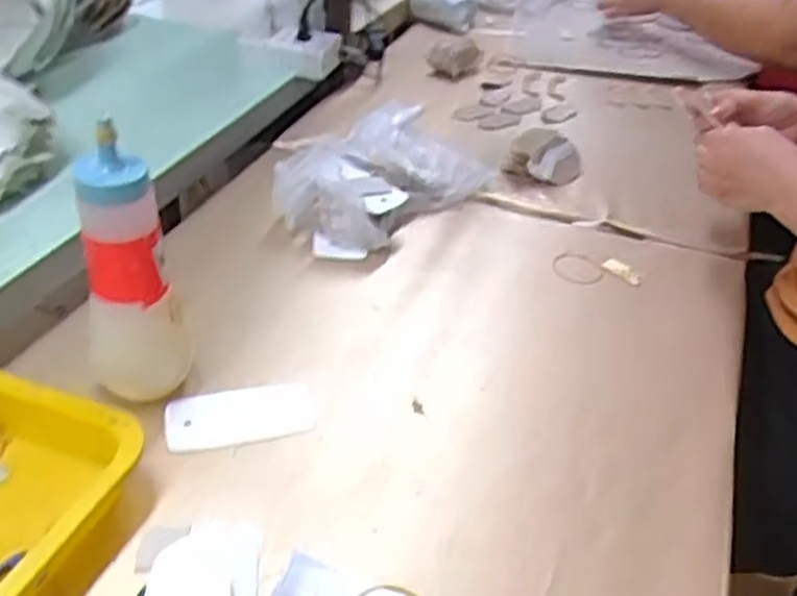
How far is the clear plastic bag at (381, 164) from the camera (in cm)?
82.2
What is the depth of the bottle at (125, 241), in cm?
53.9
